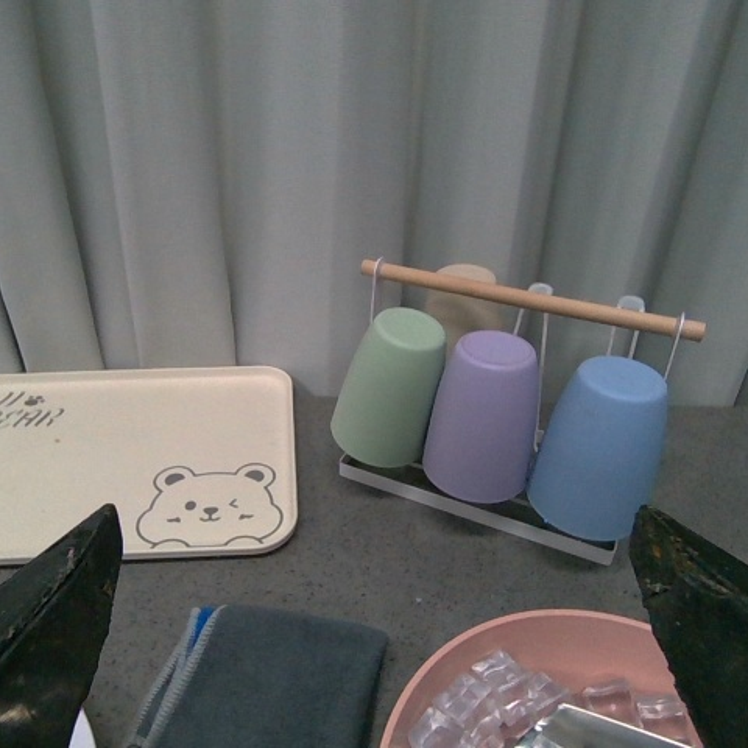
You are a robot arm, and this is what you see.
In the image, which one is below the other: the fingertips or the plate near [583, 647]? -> The plate near [583, 647] appears below the fingertips in the image.
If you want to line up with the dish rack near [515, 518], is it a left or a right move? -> Right, no doubt.
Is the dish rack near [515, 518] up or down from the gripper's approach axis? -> Shift down.
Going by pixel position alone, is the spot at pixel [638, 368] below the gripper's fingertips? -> No.
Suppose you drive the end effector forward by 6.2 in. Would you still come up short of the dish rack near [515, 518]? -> Yes
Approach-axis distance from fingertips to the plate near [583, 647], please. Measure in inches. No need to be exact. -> Something like 5 in.
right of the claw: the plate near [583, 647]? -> Yes
